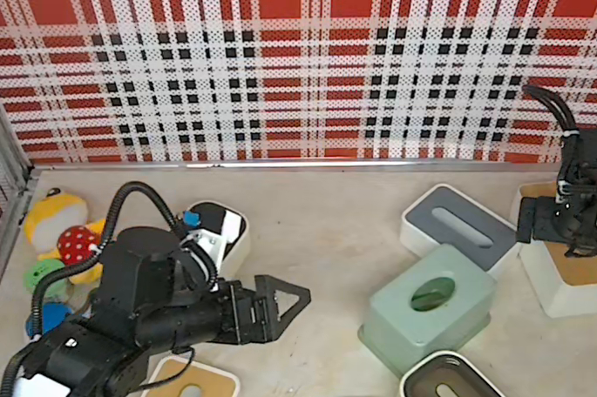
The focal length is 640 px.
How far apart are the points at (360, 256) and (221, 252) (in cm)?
48.2
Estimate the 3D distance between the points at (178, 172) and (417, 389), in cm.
67.1
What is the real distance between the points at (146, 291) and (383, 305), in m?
0.45
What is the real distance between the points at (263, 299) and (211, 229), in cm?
9.3
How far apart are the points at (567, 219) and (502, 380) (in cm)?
27.7
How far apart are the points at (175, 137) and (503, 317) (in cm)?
69.0
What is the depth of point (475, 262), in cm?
97.4
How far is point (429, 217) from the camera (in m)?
1.09
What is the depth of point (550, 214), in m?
0.91
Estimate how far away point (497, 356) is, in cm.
97.9
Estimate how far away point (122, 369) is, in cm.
53.3
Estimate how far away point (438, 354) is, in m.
0.90
